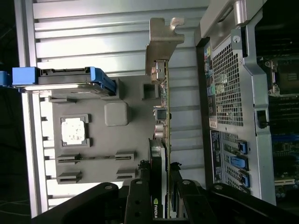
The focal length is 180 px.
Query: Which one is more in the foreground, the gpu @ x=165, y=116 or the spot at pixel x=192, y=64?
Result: gpu @ x=165, y=116
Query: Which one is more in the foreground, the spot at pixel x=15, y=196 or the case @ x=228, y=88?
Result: case @ x=228, y=88
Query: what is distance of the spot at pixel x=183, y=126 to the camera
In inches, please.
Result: 14.6
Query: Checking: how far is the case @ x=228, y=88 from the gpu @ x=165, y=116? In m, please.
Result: 0.152
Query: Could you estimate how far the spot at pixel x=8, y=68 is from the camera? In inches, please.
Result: 48.5
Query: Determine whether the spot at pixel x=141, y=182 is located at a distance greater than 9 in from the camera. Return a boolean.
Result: False
